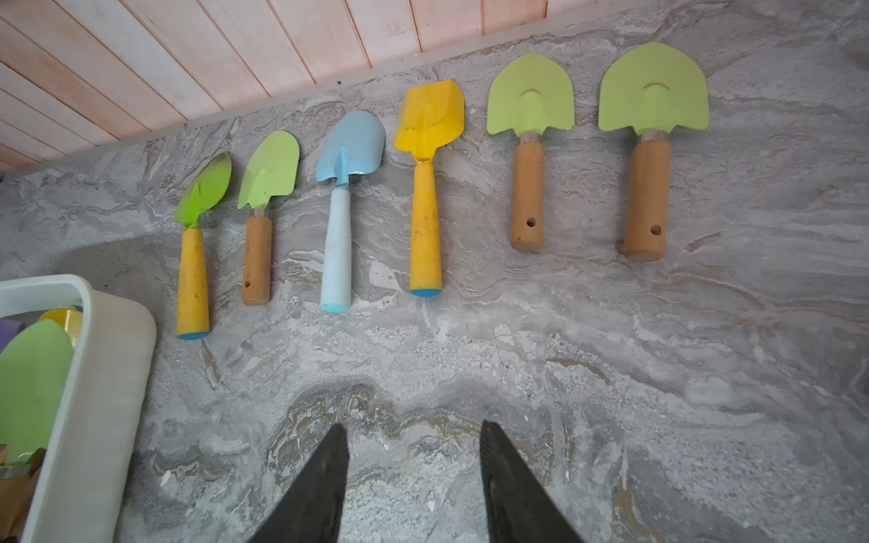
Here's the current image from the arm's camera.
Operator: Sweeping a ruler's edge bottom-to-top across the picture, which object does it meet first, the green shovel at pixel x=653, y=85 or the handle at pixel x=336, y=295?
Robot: the handle
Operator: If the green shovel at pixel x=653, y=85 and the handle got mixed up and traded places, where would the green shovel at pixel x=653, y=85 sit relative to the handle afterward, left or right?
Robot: left
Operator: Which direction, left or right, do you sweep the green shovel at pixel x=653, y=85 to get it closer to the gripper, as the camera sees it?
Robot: left
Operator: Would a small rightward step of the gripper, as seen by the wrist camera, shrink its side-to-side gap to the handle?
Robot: no
